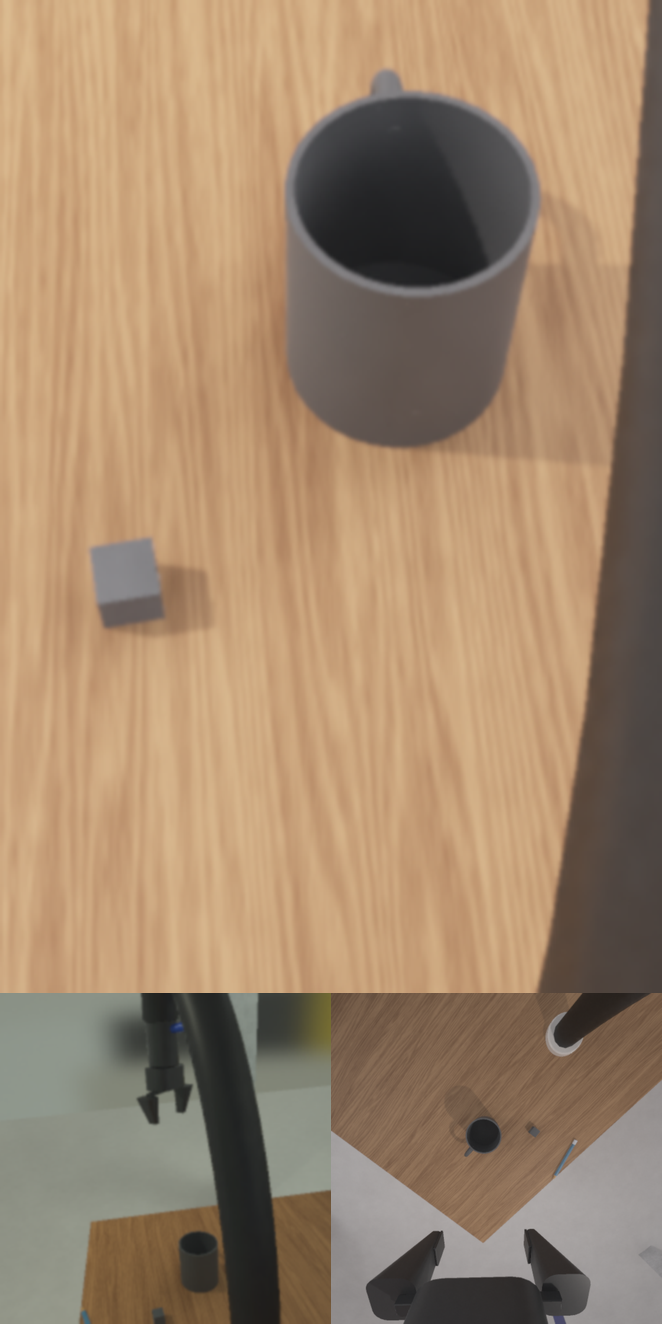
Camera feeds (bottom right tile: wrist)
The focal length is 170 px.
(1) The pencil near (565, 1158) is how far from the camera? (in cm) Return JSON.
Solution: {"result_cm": 52.0}
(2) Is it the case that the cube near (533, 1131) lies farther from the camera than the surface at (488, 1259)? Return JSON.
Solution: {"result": false}
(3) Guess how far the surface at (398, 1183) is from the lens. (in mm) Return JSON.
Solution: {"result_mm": 1422}
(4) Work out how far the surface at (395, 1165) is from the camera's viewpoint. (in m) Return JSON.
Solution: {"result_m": 0.518}
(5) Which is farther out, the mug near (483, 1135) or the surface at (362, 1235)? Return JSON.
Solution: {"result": "surface at (362, 1235)"}
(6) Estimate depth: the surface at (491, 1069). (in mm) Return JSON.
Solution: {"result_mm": 454}
